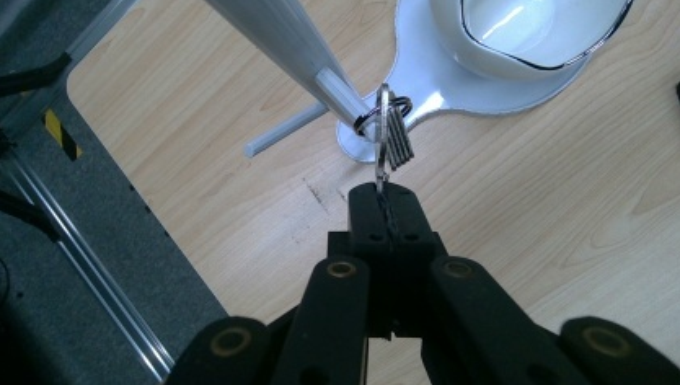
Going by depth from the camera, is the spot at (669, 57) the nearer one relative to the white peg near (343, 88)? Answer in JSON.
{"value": false}

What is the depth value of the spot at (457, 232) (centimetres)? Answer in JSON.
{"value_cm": 31.6}

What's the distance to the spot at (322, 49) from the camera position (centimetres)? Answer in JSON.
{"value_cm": 12.5}

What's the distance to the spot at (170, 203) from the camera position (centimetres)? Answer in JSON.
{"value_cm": 36.6}

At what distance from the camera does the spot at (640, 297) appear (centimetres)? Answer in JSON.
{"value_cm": 29.0}

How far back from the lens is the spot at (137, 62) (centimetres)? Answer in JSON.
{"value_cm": 37.0}

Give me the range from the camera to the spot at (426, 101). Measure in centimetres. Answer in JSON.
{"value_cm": 31.0}

